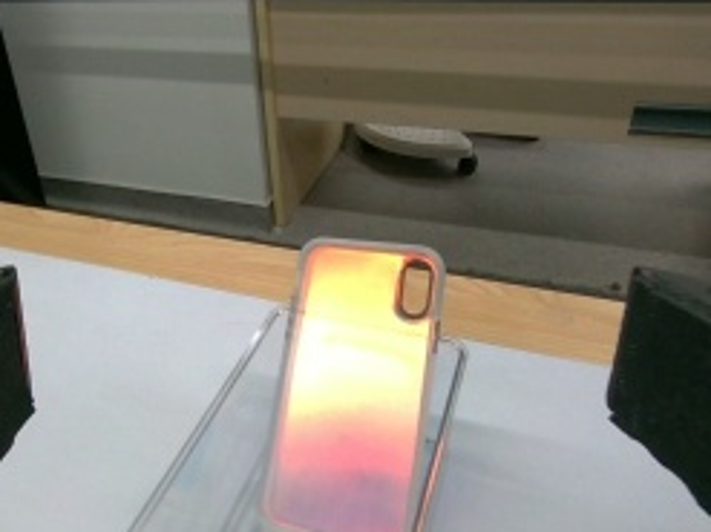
In terms of distance to the camera, between the surface at (44, 79) and the surface at (105, 306) the larger belongs to the surface at (44, 79).
Looking through the camera, the surface at (513, 234) is about 1.7 meters away.
As far as I can tell, the surface at (438, 113) is 1.4 meters from the camera.
